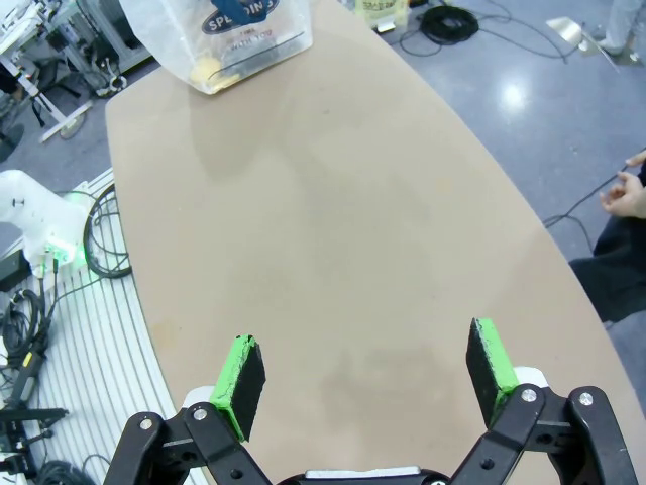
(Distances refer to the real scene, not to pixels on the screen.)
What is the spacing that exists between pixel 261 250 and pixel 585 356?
409 mm

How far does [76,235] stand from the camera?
60.8 centimetres

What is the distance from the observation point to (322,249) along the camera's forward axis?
0.427 m

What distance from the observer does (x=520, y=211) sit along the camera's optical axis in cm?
40.4

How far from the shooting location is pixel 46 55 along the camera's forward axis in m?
1.059

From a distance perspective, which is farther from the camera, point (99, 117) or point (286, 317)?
point (99, 117)

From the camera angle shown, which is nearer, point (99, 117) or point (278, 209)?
point (278, 209)

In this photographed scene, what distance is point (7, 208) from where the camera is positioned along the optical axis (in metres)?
0.452

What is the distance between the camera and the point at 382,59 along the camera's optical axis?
1.684ft

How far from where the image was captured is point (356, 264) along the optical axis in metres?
0.416

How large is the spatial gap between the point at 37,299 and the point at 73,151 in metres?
0.859

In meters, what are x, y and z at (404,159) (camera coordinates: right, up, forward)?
(0.102, 0.114, 0.449)

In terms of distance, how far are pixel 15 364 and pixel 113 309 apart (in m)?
0.251

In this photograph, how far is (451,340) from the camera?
37.1 cm

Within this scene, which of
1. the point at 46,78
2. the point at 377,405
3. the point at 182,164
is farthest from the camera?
the point at 46,78

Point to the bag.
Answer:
(217, 35)

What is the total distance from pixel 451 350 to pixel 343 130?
309mm

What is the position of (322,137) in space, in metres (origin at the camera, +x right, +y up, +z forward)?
(-0.002, 0.149, 0.477)
